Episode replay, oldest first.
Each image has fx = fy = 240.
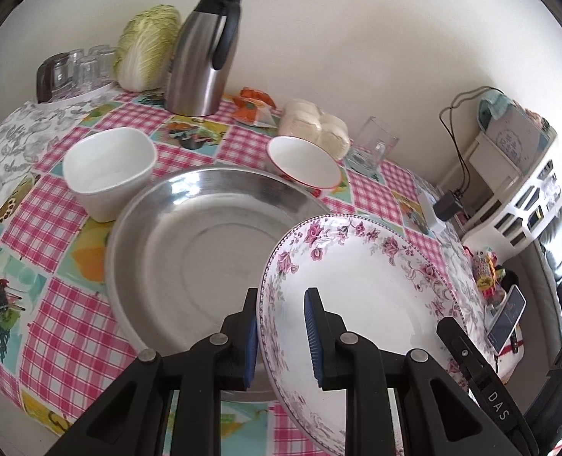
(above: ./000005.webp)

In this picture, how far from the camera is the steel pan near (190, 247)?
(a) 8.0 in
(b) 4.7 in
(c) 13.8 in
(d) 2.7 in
(a) 8.0 in
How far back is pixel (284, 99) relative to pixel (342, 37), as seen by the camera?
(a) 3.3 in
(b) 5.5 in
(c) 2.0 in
(b) 5.5 in
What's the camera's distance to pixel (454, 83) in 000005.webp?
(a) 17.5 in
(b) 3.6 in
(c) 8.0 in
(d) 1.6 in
(a) 17.5 in
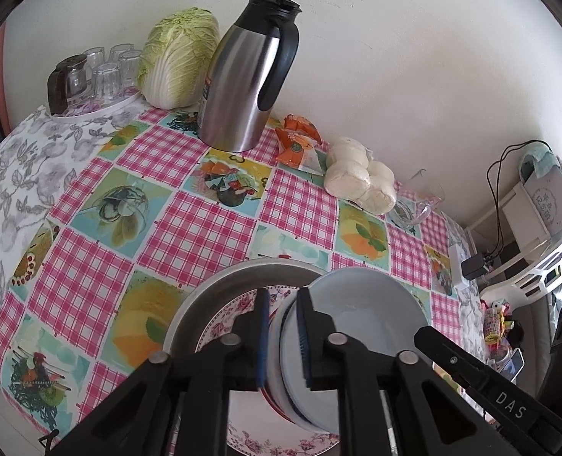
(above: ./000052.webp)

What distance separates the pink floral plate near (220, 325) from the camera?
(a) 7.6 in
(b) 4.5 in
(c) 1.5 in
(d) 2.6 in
(a) 7.6 in
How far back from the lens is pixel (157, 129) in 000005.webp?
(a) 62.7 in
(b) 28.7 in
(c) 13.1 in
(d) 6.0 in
(c) 13.1 in
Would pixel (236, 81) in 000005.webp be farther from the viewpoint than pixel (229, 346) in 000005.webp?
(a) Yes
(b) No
(a) Yes
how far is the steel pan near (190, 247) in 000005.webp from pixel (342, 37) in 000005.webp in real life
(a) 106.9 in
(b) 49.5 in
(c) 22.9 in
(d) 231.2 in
(c) 22.9 in
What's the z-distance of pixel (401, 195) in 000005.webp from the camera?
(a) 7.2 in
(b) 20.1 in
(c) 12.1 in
(b) 20.1 in
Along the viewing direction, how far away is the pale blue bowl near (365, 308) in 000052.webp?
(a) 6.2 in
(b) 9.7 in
(a) 6.2 in
